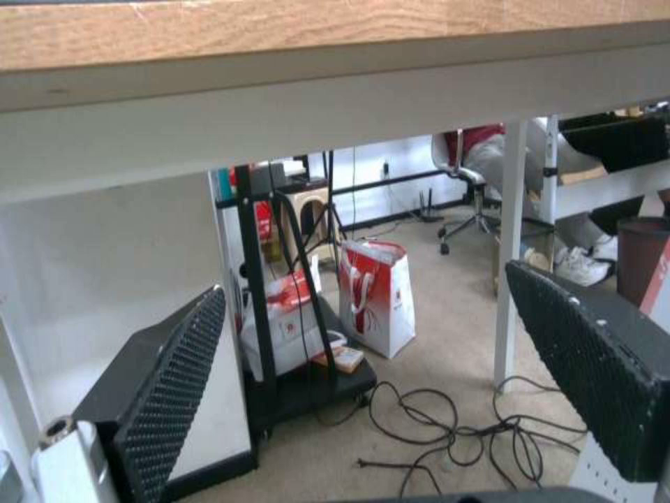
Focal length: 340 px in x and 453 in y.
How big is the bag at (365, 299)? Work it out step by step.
Real size ≈ 30.5 cm
Edge pixels: (339, 300), (411, 298)
Apparent size = √((411 − 339)² + (300 − 298)²) = 72 px
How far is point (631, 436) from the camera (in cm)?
6.8
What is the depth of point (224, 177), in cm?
100.8
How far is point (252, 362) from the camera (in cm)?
110.9
